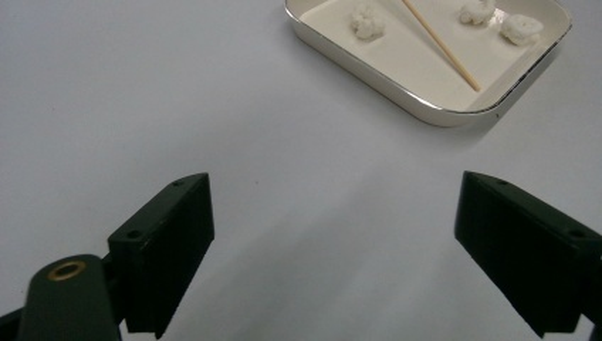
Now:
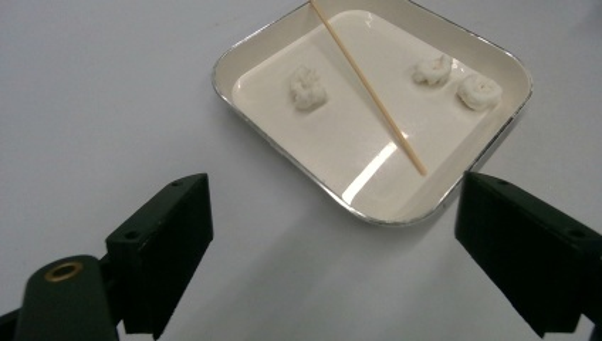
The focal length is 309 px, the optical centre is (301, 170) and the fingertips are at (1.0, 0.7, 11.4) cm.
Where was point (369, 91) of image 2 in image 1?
[421, 28]
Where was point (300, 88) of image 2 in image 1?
[362, 19]
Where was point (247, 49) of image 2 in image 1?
out of view
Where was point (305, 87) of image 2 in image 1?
[367, 18]
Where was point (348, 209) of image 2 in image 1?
[414, 113]
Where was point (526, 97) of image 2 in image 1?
[565, 30]
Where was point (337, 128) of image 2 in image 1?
[396, 55]
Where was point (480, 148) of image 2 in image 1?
[522, 73]
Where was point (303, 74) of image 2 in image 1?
[363, 9]
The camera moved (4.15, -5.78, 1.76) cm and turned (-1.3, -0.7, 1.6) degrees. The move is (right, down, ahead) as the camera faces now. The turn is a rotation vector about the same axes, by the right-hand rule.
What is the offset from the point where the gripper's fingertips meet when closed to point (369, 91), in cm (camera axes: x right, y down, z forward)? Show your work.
Match in image 1: (421, 28)
Lens distortion: small
Corrected for the turn = (421, 28) rotated by (1.3, 0.7, -1.6) degrees = (423, 15)
Disparity in y = 15 - 91 = -76 px
Pixels from centre = 15 - 170 = -155 px
Depth = (focal length * move down - pixels from centre * move ahead) / disparity = (309 * (-5.78) - (-155) * 1.76) / (-76) = (-1786.02 - (-272.8)) / (-76) = -1513.22 / (-76) = 19.9 cm
Right of the camera = (x - centre x) * depth / focal length = (369 - 301) * 19.9 / 309 = 4.4 cm
Down from the camera = (y - centre y) * depth / focal length = (91 - 170) * 19.9 / 309 = -5.1 cm
Offset = (right, down, depth) - fingertips = (4.4, -5.1, 19.9) - (1.0, 0.7, 11.4) = (3.4, -5.8, 8.5) cm
Between the fingers? no
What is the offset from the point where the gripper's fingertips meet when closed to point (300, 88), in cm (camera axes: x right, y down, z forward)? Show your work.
Match in image 1: (362, 19)
Lens distortion: small
Corrected for the turn = (362, 19) rotated by (1.3, 0.7, -1.6) degrees = (362, 8)
Disparity in y = 8 - 88 = -80 px
Pixels from centre = 8 - 170 = -162 px
Depth = (focal length * move down - pixels from centre * move ahead) / disparity = (309 * (-5.78) - (-162) * 1.76) / (-80) = (-1786.02 - (-285.12)) / (-80) = -1500.9 / (-80) = 18.8 cm
Right of the camera = (x - centre x) * depth / focal length = (300 - 301) * 18.8 / 309 = -0.1 cm
Down from the camera = (y - centre y) * depth / focal length = (88 - 170) * 18.8 / 309 = -5.0 cm
Offset = (right, down, depth) - fingertips = (-0.1, -5.0, 18.8) - (1.0, 0.7, 11.4) = (-1.1, -5.7, 7.4) cm
Between the fingers? no
